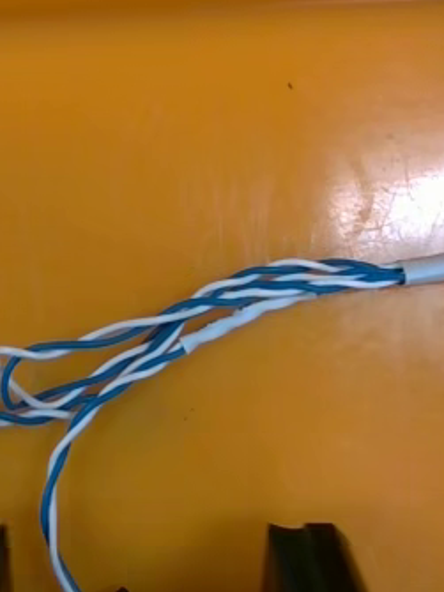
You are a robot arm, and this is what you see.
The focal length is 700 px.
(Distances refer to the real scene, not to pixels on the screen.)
distance from pixel (x=391, y=260) to pixel (x=372, y=419) is roughly 2.6 centimeters
The camera is separated from pixel (x=368, y=575) by 11.9 centimeters.
The camera sees pixel (x=87, y=262) at a depth of 11.3 centimeters.
The direct distance between pixel (x=220, y=15) and pixel (x=87, y=262) works out to 4.9 centimeters.
